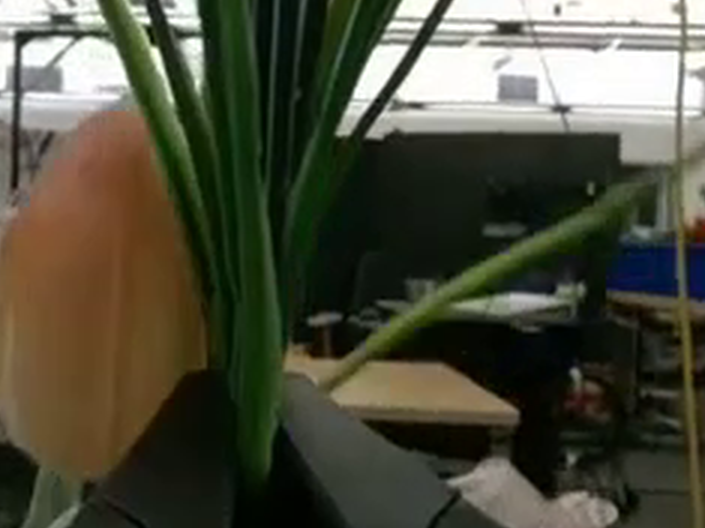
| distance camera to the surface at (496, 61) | 193 in. |
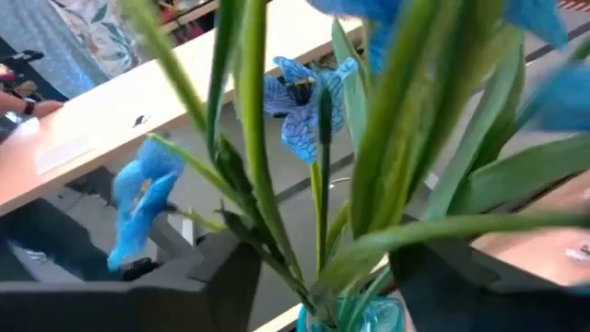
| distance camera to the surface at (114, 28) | 154 in. |
